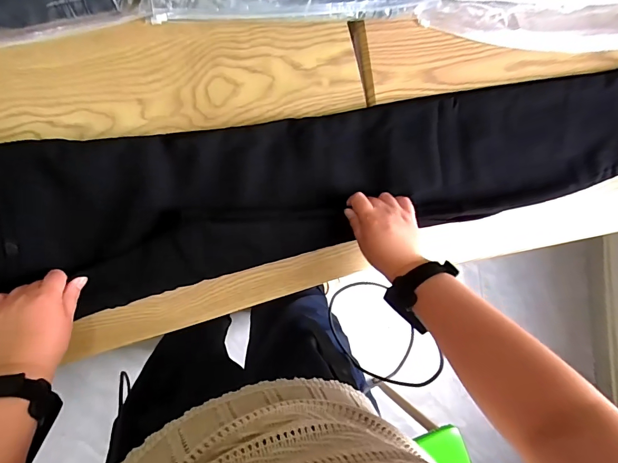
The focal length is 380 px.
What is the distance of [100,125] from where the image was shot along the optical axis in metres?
0.443

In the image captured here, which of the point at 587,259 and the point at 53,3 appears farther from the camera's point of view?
the point at 587,259

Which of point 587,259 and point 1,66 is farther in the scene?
point 587,259

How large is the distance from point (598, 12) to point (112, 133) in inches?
28.75

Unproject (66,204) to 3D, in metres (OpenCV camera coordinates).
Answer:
(-0.281, -0.032, 0.411)

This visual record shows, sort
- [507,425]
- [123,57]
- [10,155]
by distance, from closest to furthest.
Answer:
[507,425]
[10,155]
[123,57]

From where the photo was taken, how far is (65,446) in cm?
105.7

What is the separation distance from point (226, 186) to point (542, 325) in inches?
54.85

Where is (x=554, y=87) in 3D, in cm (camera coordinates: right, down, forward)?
(35.8, -21.3, 60.3)

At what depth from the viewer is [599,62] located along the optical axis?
2.194 ft

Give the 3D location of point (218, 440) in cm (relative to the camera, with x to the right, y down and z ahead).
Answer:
(-7.8, 17.5, 31.0)

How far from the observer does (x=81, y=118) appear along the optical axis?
0.440 meters

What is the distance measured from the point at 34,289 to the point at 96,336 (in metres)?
0.101

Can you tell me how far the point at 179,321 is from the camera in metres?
0.482

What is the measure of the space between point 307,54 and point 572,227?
20.03 inches

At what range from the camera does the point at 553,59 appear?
2.069 feet

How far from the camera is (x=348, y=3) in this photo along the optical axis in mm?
486

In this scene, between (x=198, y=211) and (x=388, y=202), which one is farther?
(x=388, y=202)

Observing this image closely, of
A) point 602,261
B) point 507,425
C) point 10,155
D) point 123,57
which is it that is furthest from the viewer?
point 602,261

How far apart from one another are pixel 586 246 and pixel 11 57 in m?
1.837

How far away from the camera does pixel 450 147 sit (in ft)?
1.829

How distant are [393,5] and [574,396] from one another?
1.542 feet

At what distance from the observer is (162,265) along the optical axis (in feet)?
1.460
